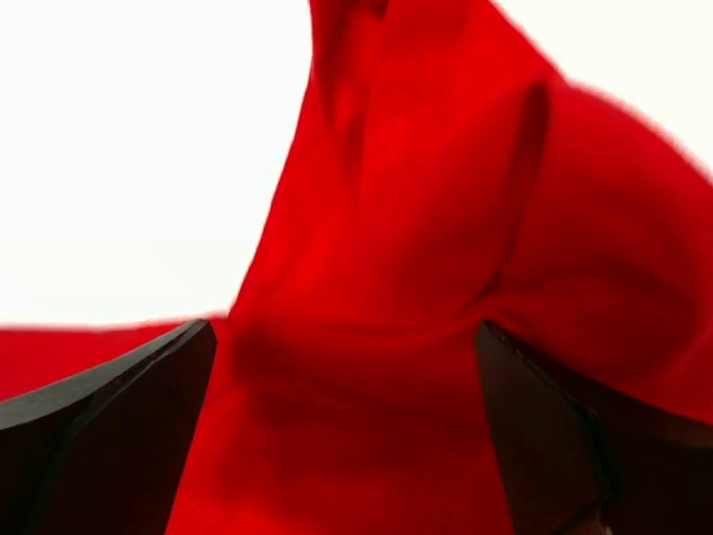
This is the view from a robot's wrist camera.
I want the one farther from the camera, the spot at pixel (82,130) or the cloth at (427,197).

the spot at pixel (82,130)

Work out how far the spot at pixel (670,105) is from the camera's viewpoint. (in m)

0.139 metres

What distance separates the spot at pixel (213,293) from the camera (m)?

0.183 metres

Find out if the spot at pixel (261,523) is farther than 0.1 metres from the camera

yes

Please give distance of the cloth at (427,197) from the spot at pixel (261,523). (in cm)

12.3 centimetres

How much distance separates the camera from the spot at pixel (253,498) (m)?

0.167 metres

